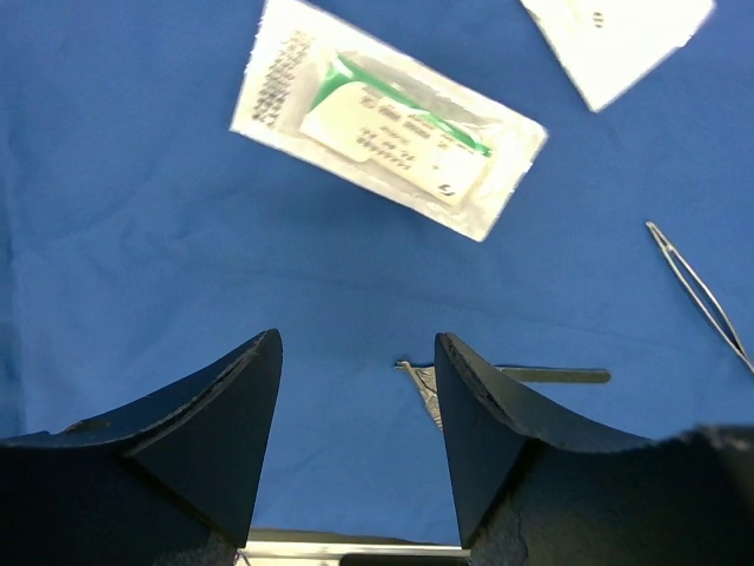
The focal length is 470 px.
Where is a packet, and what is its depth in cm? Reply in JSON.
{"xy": [331, 97], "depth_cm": 20.0}
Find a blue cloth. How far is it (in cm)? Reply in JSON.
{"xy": [166, 238], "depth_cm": 22.9}
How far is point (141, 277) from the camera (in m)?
0.238
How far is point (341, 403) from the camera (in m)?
0.272
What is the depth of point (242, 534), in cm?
10.9
